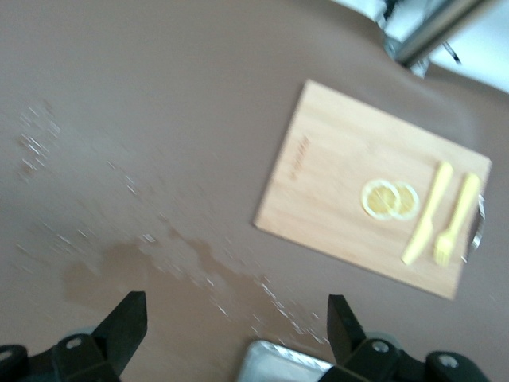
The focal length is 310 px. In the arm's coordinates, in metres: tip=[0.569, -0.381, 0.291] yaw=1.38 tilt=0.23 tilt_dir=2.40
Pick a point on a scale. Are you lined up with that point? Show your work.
Scale: at (286, 367)
Where the gripper would land: (226, 259)
Gap right in the picture ≈ 0.078 m
Gap up in the picture ≈ -0.142 m
Picture right, in the arm's axes = (cos(yaw), sin(yaw)) = (cos(1.38), sin(1.38)) = (0.190, 0.982)
Picture up, in the arm's axes = (-sin(yaw), cos(yaw)) = (-0.982, 0.190)
Move = gap right * picture right + gap up * picture up = 0.078 * (0.190, 0.982) + (-0.142) * (-0.982, 0.190) = (0.154, 0.050) m
Goal = tip + move = (0.569, -0.381) + (0.154, 0.050) = (0.723, -0.331) m
Distance to move = sqrt(0.154^2 + 0.050^2) = 0.162 m
Lined up (within 0.02 m)? 0.162 >= 0.02, so no
